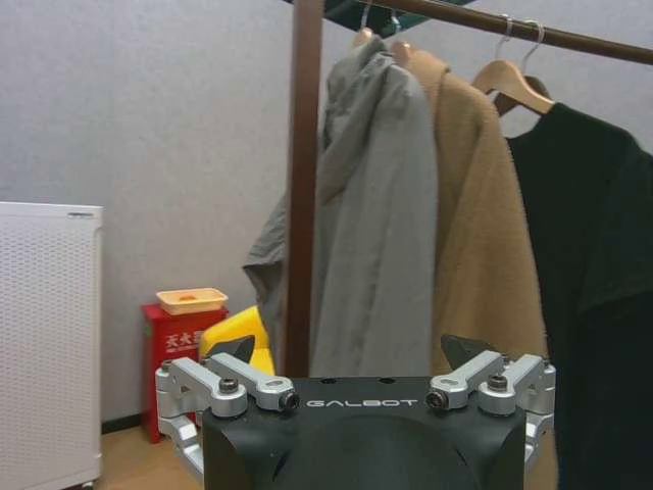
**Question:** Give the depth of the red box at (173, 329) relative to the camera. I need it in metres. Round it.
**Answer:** 1.7m.

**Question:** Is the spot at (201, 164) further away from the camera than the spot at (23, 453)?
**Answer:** Yes.

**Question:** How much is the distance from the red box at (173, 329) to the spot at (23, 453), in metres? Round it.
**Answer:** 0.6m.

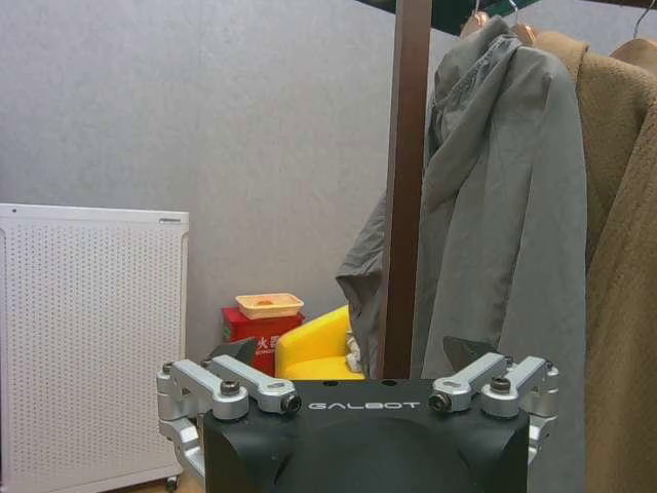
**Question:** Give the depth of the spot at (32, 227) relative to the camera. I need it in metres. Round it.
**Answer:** 1.1m.

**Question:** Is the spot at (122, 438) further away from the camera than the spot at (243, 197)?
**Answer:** No.

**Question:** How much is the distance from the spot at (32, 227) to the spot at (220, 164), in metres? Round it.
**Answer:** 0.8m.

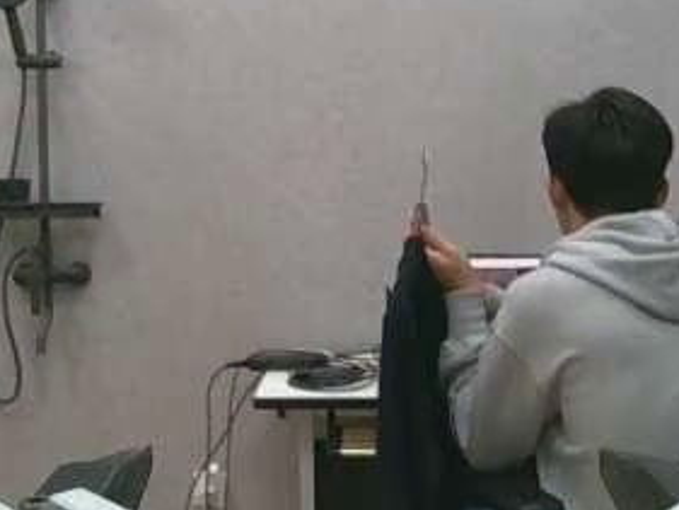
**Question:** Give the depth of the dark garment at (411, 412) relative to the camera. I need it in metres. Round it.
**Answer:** 1.4m.

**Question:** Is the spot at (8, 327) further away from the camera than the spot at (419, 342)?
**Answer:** Yes.

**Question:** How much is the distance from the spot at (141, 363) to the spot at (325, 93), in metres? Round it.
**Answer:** 0.9m.

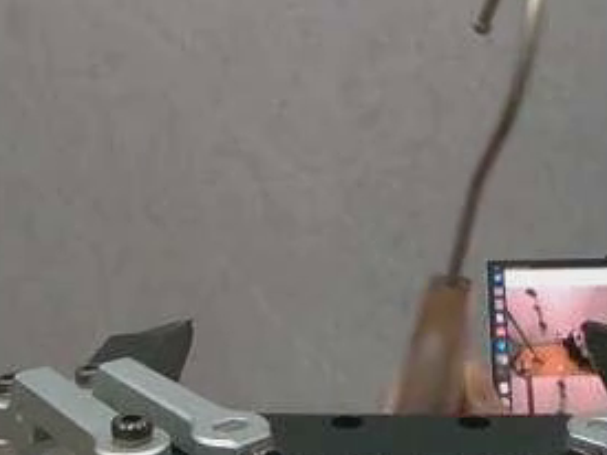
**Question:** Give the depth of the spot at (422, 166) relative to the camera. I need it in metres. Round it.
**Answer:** 1.0m.

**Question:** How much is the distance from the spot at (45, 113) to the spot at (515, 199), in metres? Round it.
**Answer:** 0.6m.

